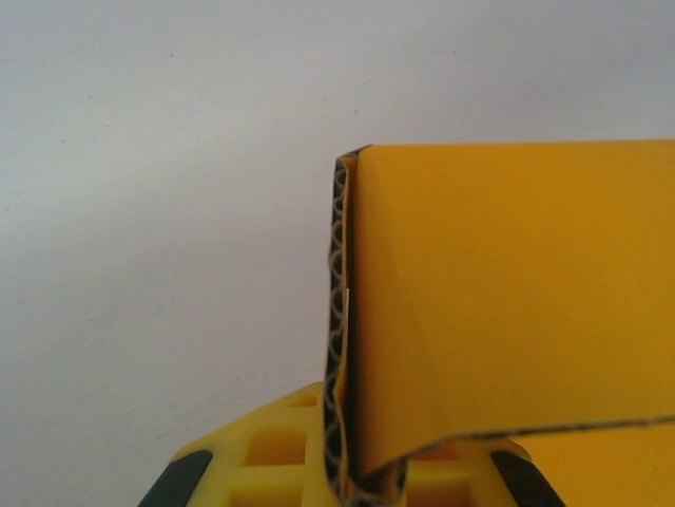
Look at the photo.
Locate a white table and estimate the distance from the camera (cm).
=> 158,212, 17.1 cm
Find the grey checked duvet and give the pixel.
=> Not found
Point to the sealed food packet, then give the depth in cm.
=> Not visible
